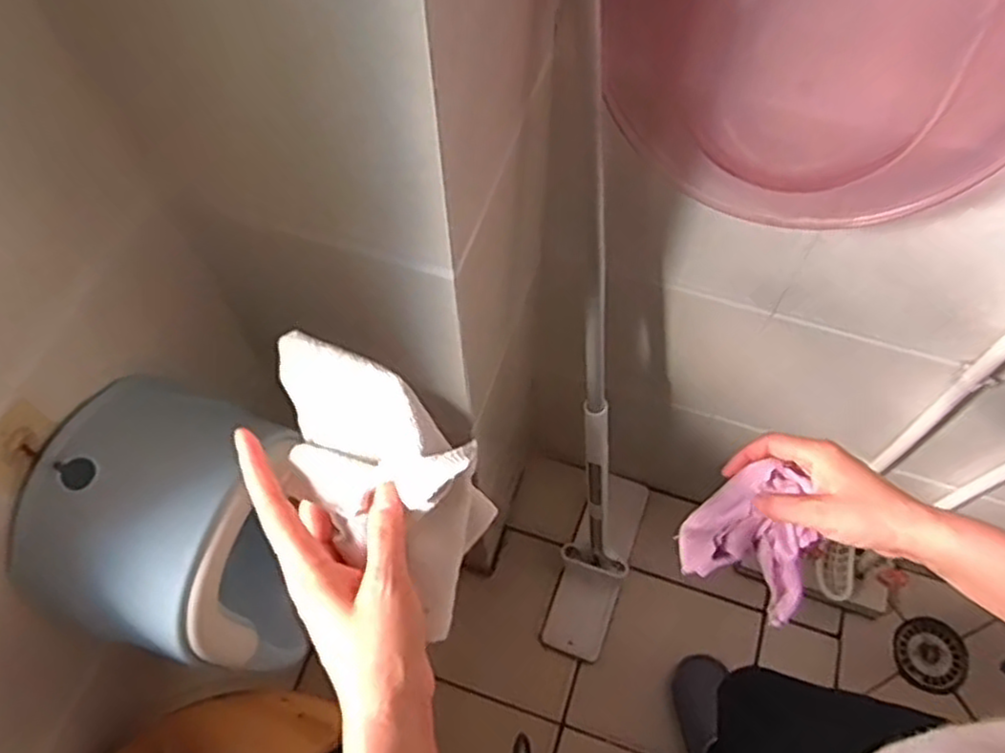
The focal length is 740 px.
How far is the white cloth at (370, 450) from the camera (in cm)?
40.8
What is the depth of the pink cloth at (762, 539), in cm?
56.7
